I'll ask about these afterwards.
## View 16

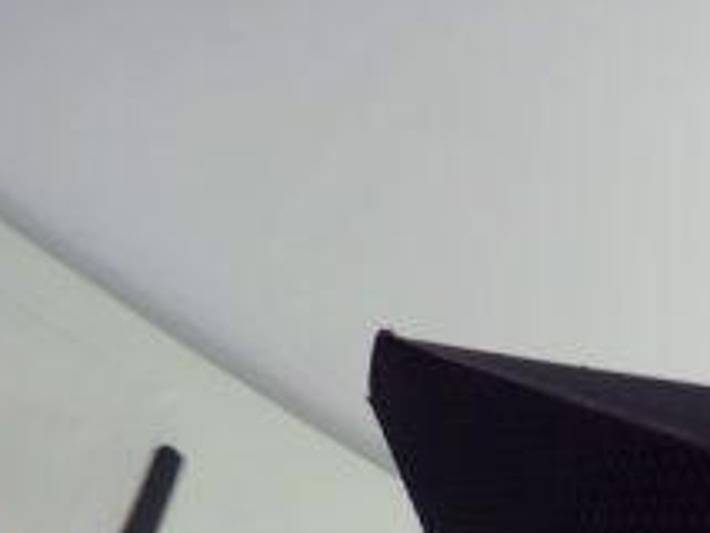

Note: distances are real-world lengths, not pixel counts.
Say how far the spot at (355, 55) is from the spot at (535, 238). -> Roughly 17.7 centimetres.
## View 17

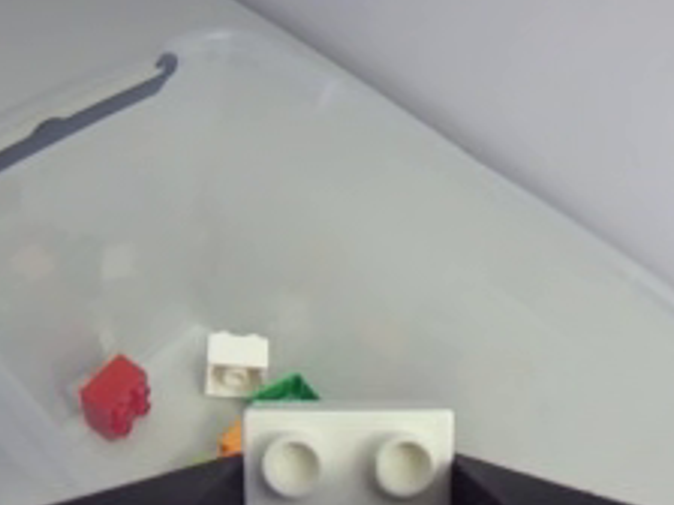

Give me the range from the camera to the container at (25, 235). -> Depth: 26.3 centimetres.
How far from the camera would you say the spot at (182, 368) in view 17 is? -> I'd estimate 37.7 centimetres.
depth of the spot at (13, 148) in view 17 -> 24.1 centimetres.
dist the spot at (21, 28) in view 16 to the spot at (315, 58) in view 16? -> Around 22.7 centimetres.
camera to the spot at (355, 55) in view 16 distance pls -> Maybe 48.4 centimetres.
